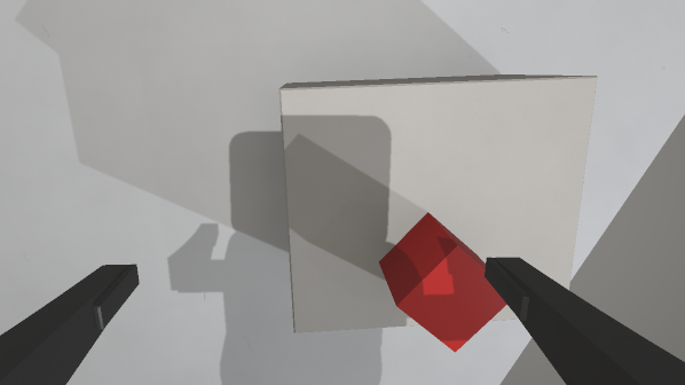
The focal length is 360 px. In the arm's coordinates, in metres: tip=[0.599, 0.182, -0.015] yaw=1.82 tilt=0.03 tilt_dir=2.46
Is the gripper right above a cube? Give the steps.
Cube: pixel (440, 283)
Where the gripper would land: (309, 191)
Gap right in the image ≈ 0.047 m
Gap up in the image ≈ -0.025 m
Image right, in the arm's axes = (cos(yaw), sin(yaw)) = (cos(1.82), sin(1.82)) = (-0.247, 0.969)
Image up, in the arm's axes = (-sin(yaw), cos(yaw)) = (-0.969, -0.247)
Move = gap right · image right + gap up · image up = 0.047 · (-0.247, 0.969) + (-0.025) · (-0.969, -0.247) = (0.013, 0.052) m
Goal = tip + move = (0.599, 0.182) + (0.013, 0.052) = (0.612, 0.234) m
Length of the move = √(0.013² + 0.052²) = 0.054 m
Lined up (within 0.02 m)? 0.054 ≥ 0.02, so no
